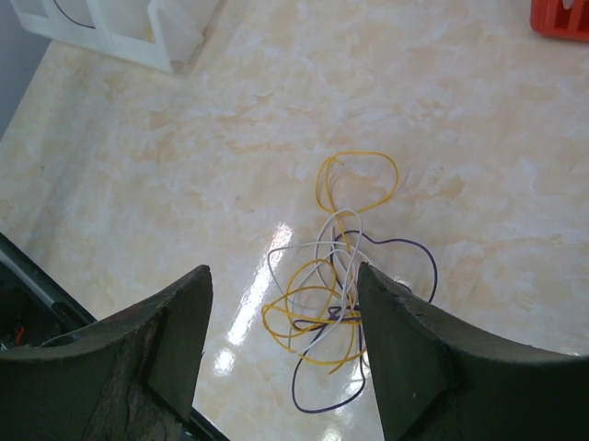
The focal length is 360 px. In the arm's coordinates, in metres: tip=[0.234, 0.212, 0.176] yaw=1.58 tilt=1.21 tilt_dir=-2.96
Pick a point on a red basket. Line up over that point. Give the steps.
Red basket: at (553, 18)
Where the gripper would land: (369, 302)
Gap right in the image: about 0.153 m
Gap up in the image: about 0.190 m
Image right, in the arm's axes = (cos(yaw), sin(yaw)) = (cos(1.58), sin(1.58)) = (-0.009, 1.000)
Image up, in the arm's axes = (-sin(yaw), cos(yaw)) = (-1.000, -0.009)
Move = gap right * image right + gap up * image up = 0.153 * (-0.009, 1.000) + 0.190 * (-1.000, -0.009) = (-0.191, 0.151) m
Goal = tip + move = (0.234, 0.212) + (-0.191, 0.151) = (0.043, 0.363) m
Distance to move = sqrt((-0.191)^2 + 0.151^2) = 0.243 m
Lined up already (within 0.02 m)? 0.243 >= 0.02, so no
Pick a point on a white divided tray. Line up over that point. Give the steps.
White divided tray: at (154, 46)
Where the gripper would land: (369, 302)
Gap right in the image: about -0.212 m
Gap up in the image: about 0.285 m
Image right, in the arm's axes = (cos(yaw), sin(yaw)) = (cos(1.58), sin(1.58)) = (-0.009, 1.000)
Image up, in the arm's axes = (-sin(yaw), cos(yaw)) = (-1.000, -0.009)
Move = gap right * image right + gap up * image up = -0.212 * (-0.009, 1.000) + 0.285 * (-1.000, -0.009) = (-0.283, -0.215) m
Goal = tip + move = (0.234, 0.212) + (-0.283, -0.215) = (-0.049, -0.003) m
Distance to move = sqrt((-0.283)^2 + (-0.215)^2) = 0.355 m
Lined up already (within 0.02 m)? 0.355 >= 0.02, so no
